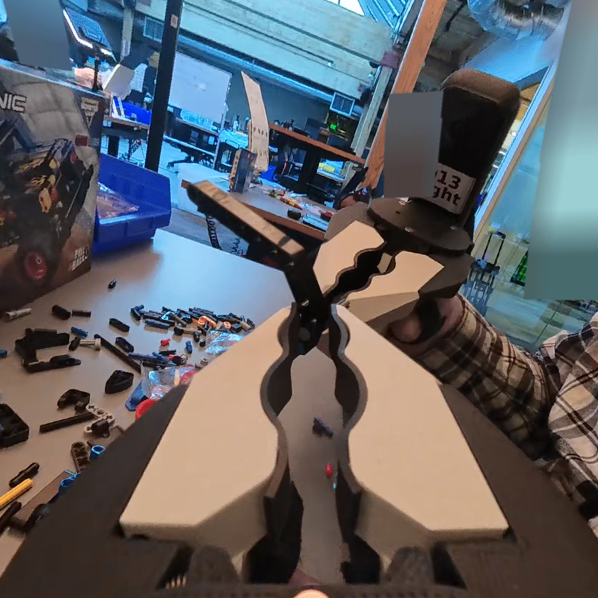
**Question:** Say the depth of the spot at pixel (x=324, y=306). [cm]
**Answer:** 14.7 centimeters

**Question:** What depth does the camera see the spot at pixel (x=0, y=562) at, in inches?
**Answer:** 6.7 inches

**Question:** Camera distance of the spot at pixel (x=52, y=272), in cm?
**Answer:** 41.1 centimeters

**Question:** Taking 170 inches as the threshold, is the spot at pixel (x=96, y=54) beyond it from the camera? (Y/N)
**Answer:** N

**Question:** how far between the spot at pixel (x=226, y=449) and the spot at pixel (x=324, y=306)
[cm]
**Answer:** 8.0 centimeters

